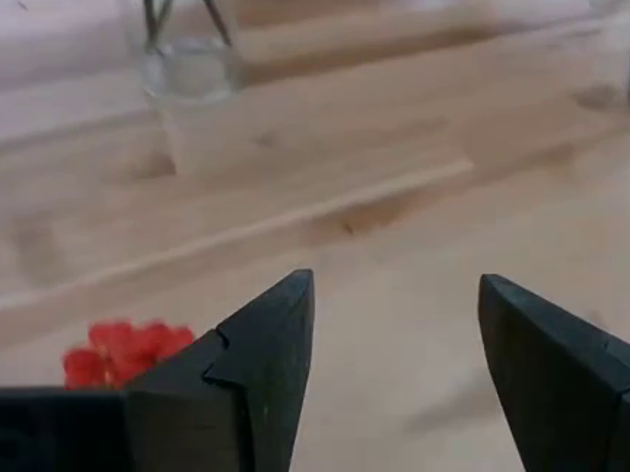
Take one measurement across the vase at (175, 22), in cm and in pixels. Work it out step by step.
Real size ~ 6.2 cm
Edge pixels: (126, 31), (231, 12)
Apparent size = sqrt((231 - 126)**2 + (31 - 12)**2) = 107 px
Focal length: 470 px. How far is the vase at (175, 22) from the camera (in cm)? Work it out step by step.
Depth = focal length * real size / apparent size = 470 * 6.2 / 107 = 27.2 cm
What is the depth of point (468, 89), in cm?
29.4
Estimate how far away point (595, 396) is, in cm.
6.2
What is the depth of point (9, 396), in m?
0.034
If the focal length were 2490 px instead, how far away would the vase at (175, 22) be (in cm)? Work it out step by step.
Depth = focal length * real size / apparent size = 2490 * 6.2 / 107 = 144.3 cm
